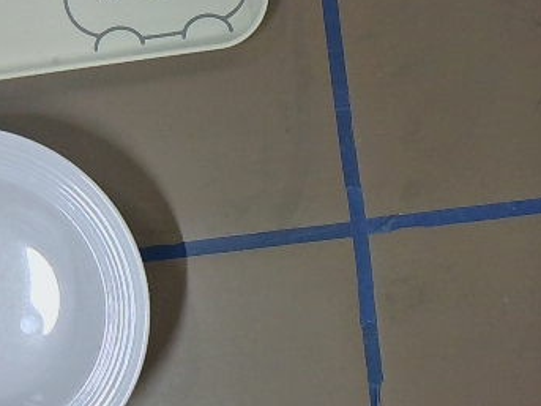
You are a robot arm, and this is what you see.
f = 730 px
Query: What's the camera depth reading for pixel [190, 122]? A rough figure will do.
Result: 48 cm
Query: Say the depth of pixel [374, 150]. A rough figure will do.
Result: 46 cm
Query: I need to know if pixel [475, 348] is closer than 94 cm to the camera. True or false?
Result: True
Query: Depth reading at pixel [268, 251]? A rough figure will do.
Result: 48 cm
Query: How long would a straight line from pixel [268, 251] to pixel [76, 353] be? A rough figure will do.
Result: 14 cm
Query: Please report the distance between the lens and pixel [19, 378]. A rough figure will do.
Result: 50 cm
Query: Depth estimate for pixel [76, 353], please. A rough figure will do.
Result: 49 cm
